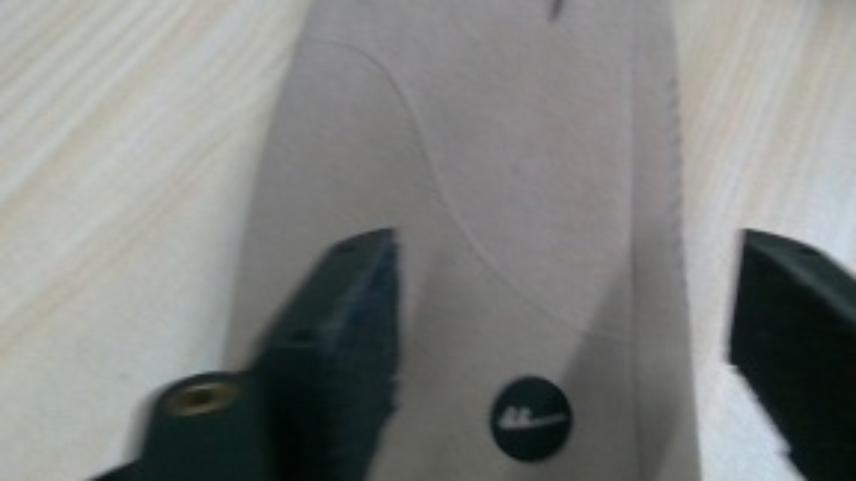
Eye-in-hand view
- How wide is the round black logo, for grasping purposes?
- Roughly 2 centimeters.
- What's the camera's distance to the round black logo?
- Roughly 13 centimeters.
